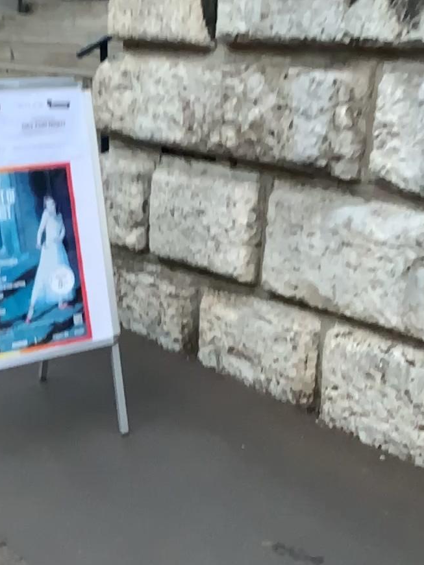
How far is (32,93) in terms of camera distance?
324 centimetres

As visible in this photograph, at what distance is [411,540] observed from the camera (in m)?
2.91

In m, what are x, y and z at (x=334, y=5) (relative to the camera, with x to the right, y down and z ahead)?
(0.41, -0.92, 3.45)

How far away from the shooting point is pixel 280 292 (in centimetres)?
377

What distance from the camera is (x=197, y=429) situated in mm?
3546

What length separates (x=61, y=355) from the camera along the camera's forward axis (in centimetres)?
357

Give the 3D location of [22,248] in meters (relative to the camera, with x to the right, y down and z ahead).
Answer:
(-0.60, -0.11, 3.23)

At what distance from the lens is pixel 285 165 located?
370cm

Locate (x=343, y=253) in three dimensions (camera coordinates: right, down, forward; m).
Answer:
(0.44, -0.10, 3.50)

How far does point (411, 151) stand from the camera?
3260 millimetres

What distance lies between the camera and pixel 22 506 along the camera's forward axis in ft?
9.74

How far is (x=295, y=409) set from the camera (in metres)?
3.76
